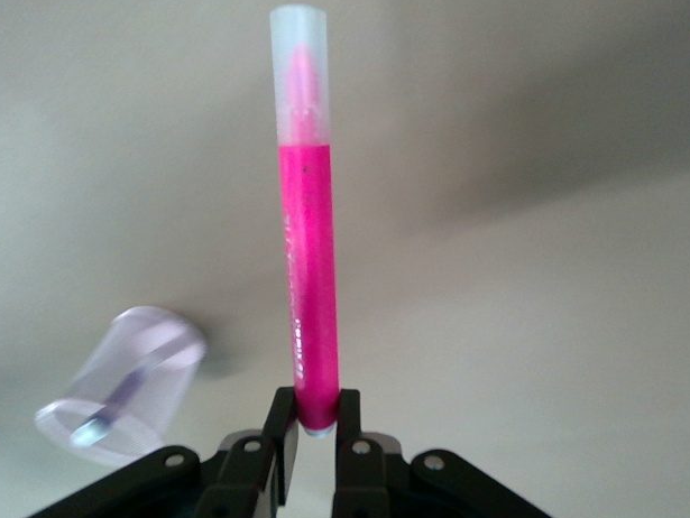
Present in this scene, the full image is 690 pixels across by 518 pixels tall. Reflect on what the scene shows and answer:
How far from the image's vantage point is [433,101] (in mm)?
225

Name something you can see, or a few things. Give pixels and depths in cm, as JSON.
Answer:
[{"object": "pink pen", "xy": [307, 256], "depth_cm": 12.9}]

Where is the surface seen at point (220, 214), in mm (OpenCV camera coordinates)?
(-85, -30, 298)

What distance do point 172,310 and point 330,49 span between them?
10.20 inches

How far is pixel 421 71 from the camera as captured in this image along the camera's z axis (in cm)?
21.6

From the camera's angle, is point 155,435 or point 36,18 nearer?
point 36,18

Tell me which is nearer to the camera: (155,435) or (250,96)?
(250,96)

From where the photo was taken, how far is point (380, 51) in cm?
21.3

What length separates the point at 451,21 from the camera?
200mm

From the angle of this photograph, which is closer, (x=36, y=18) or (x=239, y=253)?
(x=36, y=18)

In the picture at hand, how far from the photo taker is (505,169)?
9.53 inches

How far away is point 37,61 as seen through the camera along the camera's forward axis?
0.248m

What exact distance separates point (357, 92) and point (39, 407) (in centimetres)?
57.7

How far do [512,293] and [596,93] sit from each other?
0.138 metres

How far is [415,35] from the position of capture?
20.6cm

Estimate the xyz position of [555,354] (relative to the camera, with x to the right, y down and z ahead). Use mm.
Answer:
(162, 74, 330)

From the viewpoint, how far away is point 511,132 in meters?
0.228

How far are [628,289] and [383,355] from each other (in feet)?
0.611
